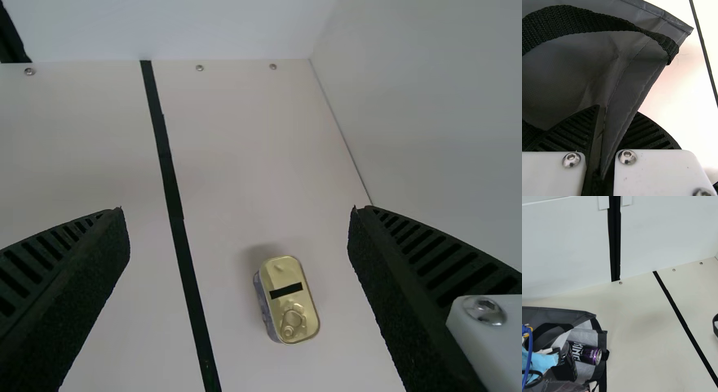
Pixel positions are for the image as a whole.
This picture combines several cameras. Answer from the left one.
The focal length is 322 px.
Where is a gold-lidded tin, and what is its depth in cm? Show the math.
Location: (288, 301)
Endpoints: (271, 258), (299, 342)
Size in pixels = sqrt((299 - 271)**2 + (342 - 258)**2) = 89 px
Physical size ~ 10.0 cm
Depth = focal length * physical size / size in pixels = 322 * 10.0 / 89 = 36.2 cm
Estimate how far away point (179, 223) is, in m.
0.435
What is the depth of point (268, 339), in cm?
40.2
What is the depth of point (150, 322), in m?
0.376
